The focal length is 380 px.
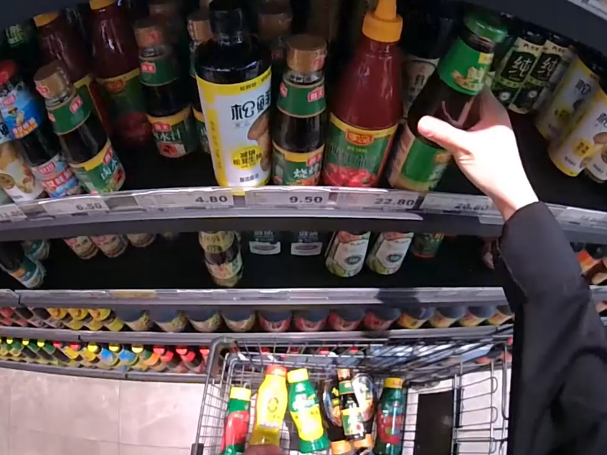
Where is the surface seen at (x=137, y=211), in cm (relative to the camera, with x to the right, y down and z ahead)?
(-19.9, -2.4, 43.2)

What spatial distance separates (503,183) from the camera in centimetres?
31.3

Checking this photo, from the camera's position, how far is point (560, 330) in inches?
10.51

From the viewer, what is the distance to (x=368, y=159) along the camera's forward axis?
37.4 cm

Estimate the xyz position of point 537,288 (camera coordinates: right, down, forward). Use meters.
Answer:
(0.207, 0.047, 0.289)

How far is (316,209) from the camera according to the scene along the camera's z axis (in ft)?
1.436

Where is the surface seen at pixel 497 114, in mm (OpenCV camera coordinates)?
(178, -111, 314)

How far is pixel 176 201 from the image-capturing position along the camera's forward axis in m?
0.411

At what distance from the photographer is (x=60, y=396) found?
127.5cm

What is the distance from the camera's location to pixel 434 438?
0.755 m

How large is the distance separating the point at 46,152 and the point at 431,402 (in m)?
0.904

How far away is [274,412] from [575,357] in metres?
0.794

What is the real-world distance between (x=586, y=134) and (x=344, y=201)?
1.192 feet

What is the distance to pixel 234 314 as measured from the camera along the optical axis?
89.6cm

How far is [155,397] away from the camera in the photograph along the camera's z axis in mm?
1337
